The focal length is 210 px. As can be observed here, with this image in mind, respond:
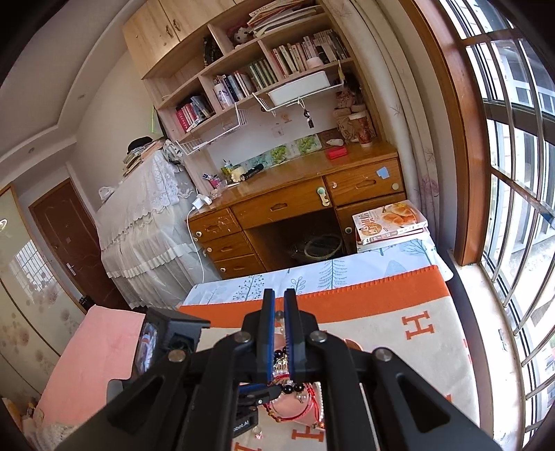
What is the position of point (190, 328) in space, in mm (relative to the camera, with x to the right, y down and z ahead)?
(-57, 58, 121)

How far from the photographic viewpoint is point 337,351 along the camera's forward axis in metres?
0.07

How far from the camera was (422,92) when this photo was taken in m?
0.48

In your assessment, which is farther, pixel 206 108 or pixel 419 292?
pixel 206 108

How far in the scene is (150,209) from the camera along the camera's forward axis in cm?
123.9

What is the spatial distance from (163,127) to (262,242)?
1.01 metres

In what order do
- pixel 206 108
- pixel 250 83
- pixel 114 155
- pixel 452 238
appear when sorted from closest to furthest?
pixel 452 238, pixel 250 83, pixel 206 108, pixel 114 155

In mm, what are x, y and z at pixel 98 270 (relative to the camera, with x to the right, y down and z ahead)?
(-2737, 474, 2338)

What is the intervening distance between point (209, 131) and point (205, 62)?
20.35 inches

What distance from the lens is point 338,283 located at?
1.349 feet

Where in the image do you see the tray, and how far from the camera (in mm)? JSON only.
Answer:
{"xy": [288, 404], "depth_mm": 243}

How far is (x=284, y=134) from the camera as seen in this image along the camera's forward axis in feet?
4.20

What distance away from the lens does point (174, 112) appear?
116.6 centimetres

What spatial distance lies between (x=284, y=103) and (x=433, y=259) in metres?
0.94

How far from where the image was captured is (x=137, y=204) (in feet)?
4.27

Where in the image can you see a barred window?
(513, 173)

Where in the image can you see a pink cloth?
(101, 350)

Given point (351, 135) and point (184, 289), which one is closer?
point (351, 135)

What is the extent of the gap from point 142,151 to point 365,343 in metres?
1.68

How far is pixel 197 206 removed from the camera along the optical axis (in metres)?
1.21
